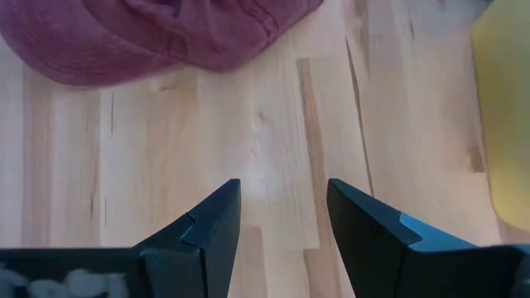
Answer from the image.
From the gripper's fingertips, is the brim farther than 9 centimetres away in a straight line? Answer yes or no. Yes.
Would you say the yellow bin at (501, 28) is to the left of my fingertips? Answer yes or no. No.
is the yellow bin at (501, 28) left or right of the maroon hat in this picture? Right.
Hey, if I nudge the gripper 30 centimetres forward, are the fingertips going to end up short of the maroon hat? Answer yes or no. No.
